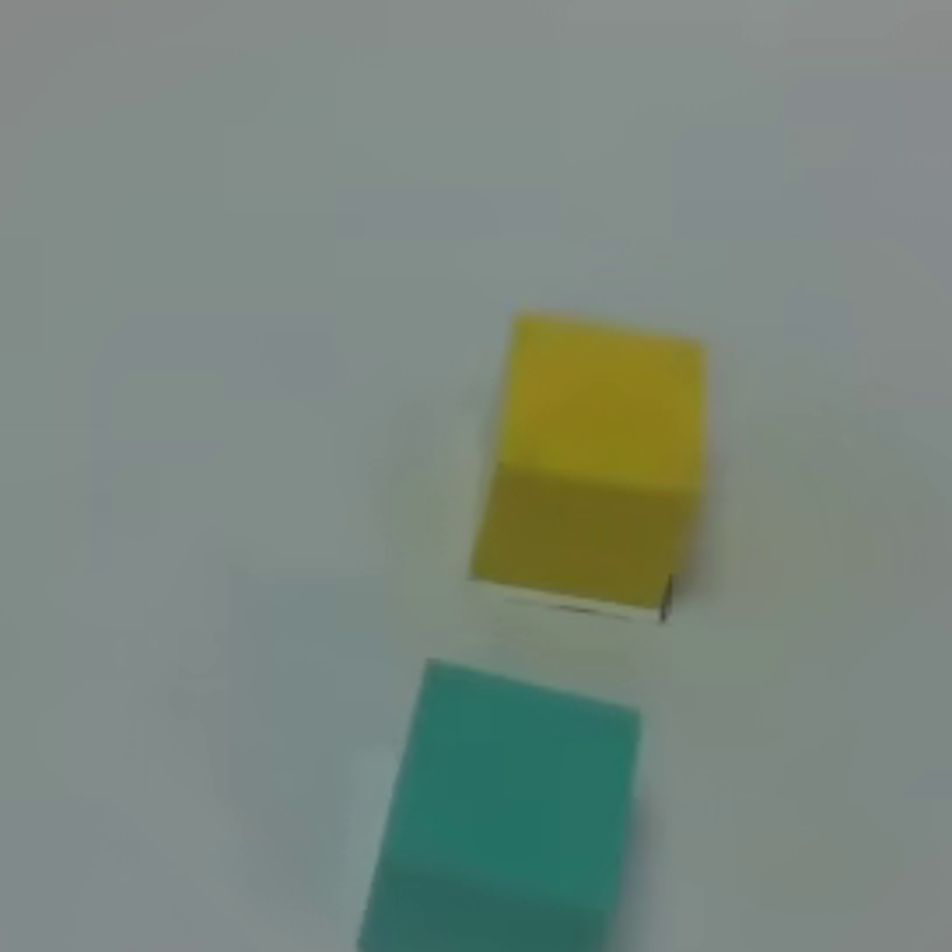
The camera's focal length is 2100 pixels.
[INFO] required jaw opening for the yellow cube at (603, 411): 0.041m
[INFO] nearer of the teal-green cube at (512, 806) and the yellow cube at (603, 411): the teal-green cube
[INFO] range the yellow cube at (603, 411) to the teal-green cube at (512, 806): 0.093m
